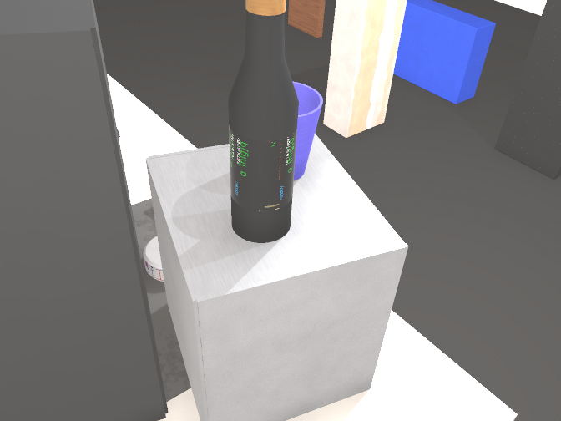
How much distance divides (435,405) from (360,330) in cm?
18.4

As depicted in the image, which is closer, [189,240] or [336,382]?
[189,240]

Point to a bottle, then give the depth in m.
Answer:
(263, 129), 0.419 m

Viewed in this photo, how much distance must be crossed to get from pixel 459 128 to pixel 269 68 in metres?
2.60

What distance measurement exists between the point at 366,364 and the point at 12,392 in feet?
1.25

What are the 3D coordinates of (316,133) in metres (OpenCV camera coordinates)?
(0.192, -0.405, 2.658)

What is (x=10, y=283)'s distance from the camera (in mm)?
433

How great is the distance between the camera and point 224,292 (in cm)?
44.7

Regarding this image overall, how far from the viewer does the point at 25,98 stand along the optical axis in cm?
34.5

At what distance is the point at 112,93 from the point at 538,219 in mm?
1817

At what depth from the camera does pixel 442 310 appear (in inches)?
68.87

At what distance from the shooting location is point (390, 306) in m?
0.56

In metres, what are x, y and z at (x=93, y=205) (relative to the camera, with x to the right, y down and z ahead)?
(-0.147, -0.004, 0.411)

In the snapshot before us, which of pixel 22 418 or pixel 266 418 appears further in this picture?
pixel 266 418

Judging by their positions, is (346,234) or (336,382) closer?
(346,234)

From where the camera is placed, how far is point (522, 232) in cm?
209.4

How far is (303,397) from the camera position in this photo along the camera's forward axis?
0.61 meters

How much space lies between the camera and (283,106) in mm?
414
